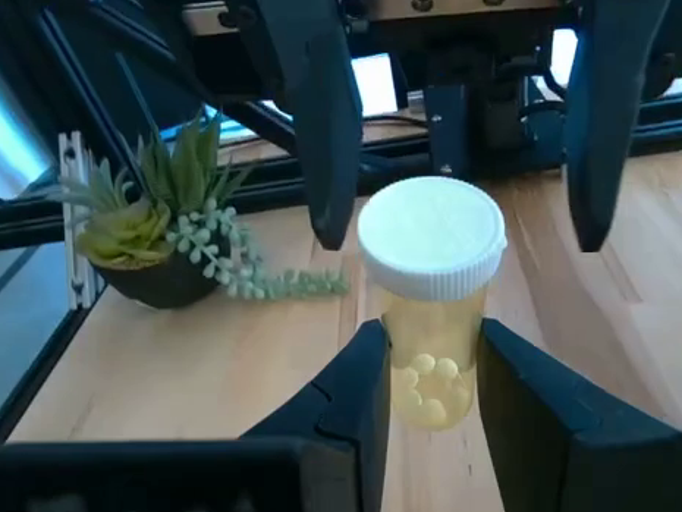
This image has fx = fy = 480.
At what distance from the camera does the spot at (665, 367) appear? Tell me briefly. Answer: Roughly 24.7 cm.
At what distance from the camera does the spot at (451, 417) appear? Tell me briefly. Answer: Roughly 11.5 cm.
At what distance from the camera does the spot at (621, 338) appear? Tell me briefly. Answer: Roughly 26.8 cm.
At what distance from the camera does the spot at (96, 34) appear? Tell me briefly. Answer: Roughly 37.8 cm.
